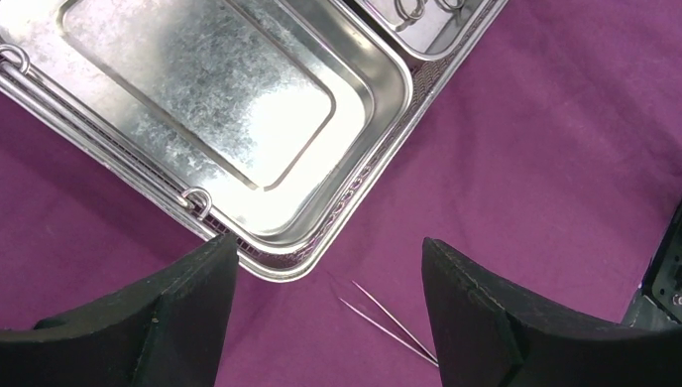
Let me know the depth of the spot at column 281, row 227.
around 30.2 centimetres
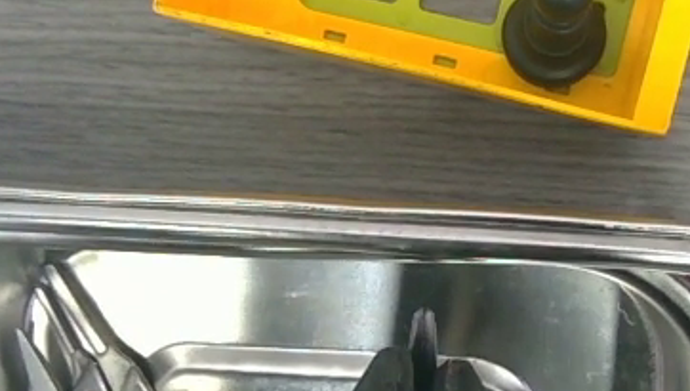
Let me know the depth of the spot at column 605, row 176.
around 17.4 centimetres
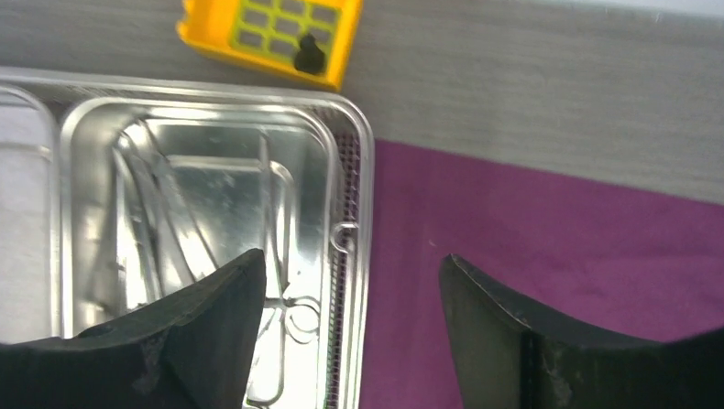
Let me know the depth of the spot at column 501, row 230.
around 27.9 centimetres
